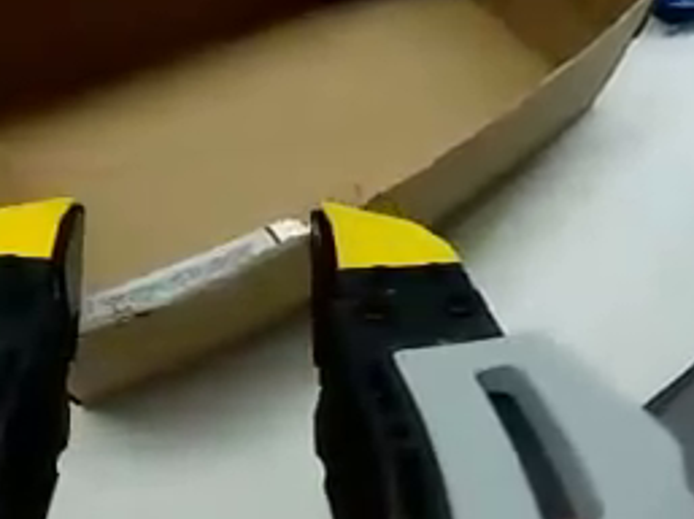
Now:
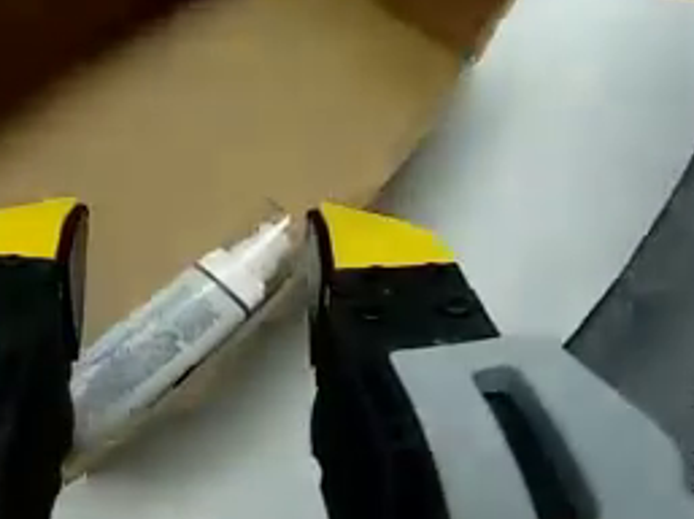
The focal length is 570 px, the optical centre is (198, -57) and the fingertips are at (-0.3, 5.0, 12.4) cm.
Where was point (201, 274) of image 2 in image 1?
[268, 237]
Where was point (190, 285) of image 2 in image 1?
[251, 246]
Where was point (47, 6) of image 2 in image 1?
out of view
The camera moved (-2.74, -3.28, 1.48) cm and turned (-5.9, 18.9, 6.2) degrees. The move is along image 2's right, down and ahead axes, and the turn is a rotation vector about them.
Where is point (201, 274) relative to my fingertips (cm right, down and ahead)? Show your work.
In image 1: (268, 237)
Lens distortion: too large to triangulate
Estimated depth: about 17.8 cm
Right of the camera: about 0.1 cm
Down from the camera: about 11.7 cm
From the fingertips = (right, down, depth) - fingertips = (0.1, 11.7, 17.8) - (-0.3, 5.0, 12.4) = (0.4, 6.7, 5.4) cm
Between the fingers? no
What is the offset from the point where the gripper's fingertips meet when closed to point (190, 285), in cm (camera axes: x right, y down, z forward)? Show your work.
In image 1: (251, 246)
Lens distortion: too large to triangulate
Estimated depth: about 17.4 cm
Right of the camera: about -0.3 cm
Down from the camera: about 12.0 cm
From the fingertips = (right, down, depth) - fingertips = (-0.3, 12.0, 17.4) - (-0.3, 5.0, 12.4) = (0.0, 7.0, 5.0) cm
Between the fingers? no
